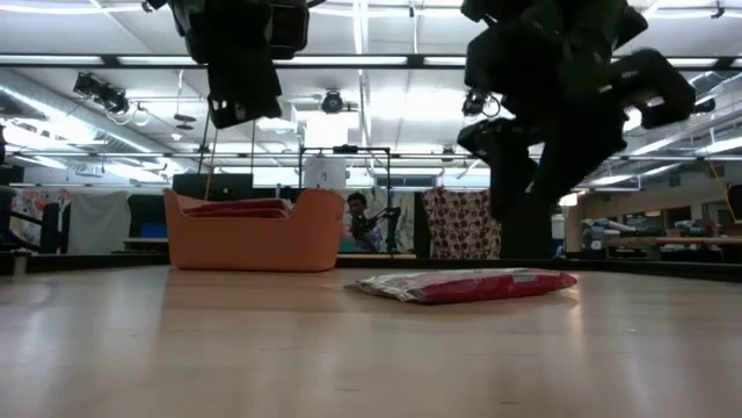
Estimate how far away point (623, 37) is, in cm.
33.7
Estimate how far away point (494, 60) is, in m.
0.26
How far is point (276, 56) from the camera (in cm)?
39.1
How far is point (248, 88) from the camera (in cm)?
32.2
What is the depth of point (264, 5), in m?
0.30
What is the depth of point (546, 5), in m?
0.25
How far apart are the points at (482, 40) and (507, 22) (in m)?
0.02
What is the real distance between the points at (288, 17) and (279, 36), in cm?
2.1
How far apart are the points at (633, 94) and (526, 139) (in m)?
0.10
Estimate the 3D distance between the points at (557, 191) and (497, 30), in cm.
12.0
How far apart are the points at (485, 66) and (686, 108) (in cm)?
12.2
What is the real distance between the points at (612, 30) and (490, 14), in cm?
9.5
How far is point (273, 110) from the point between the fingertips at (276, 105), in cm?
1.0
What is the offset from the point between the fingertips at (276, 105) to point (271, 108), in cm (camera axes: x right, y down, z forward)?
-0.6, 0.0, 0.9
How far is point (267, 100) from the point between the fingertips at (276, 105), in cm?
1.9
